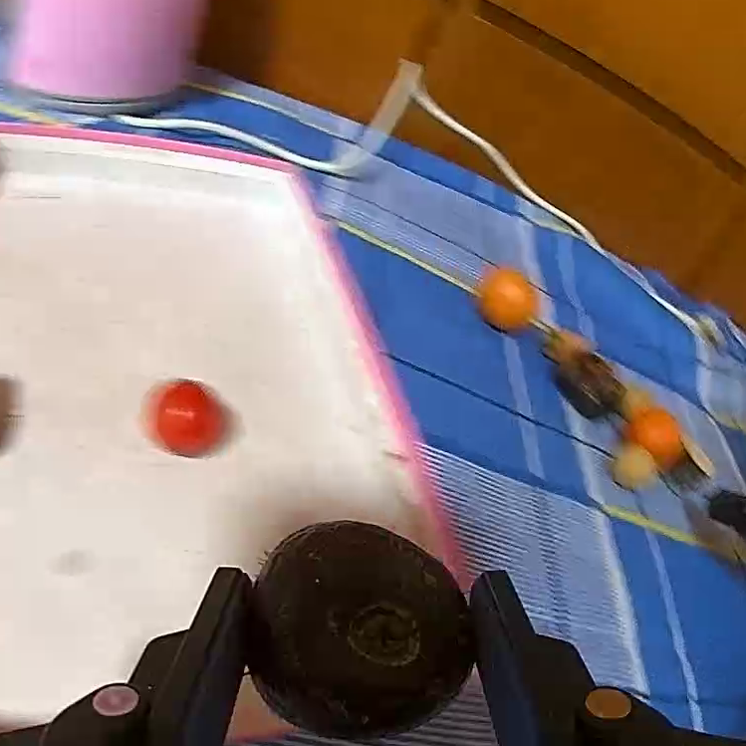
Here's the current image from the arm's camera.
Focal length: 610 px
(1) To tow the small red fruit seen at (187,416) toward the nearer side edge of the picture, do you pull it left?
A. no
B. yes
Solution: B.
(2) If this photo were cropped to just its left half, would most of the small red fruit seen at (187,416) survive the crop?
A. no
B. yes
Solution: B.
